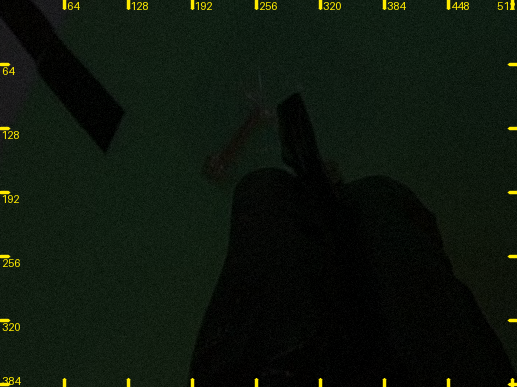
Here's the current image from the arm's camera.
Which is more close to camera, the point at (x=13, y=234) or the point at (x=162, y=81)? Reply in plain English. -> Going with the point at (x=162, y=81).
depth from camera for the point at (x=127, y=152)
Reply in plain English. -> Around 0.199 metres.
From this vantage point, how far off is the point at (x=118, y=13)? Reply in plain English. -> It's 0.199 metres away.
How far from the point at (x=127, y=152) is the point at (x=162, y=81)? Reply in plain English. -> approx 0.028 metres
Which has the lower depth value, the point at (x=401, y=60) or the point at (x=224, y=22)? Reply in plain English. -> I'd say the point at (x=401, y=60).
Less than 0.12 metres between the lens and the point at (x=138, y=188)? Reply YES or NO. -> NO
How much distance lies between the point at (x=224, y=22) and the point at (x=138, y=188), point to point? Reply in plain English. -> Best guess: 0.062 metres.
